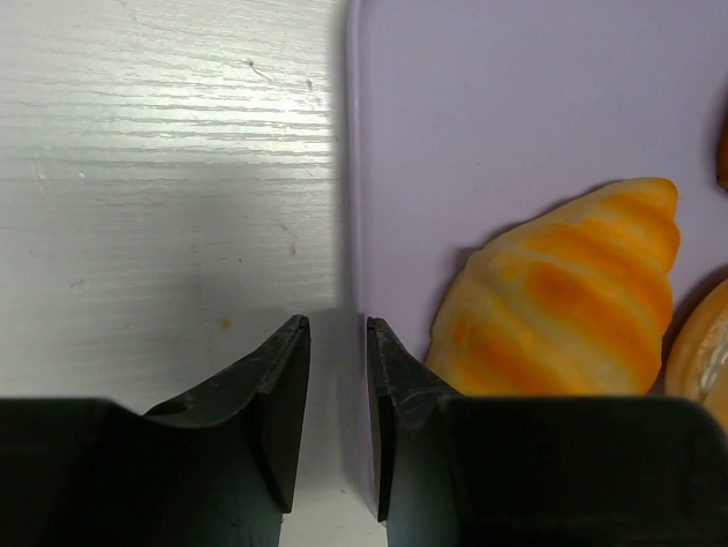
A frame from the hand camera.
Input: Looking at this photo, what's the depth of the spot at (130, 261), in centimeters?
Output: 14 centimeters
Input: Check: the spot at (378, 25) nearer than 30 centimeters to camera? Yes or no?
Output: yes
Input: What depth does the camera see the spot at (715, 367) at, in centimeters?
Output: 18 centimeters
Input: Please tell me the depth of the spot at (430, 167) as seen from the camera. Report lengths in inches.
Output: 6 inches
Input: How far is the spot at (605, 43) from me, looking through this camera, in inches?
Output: 7 inches
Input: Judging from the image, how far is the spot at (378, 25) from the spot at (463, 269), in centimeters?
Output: 9 centimeters
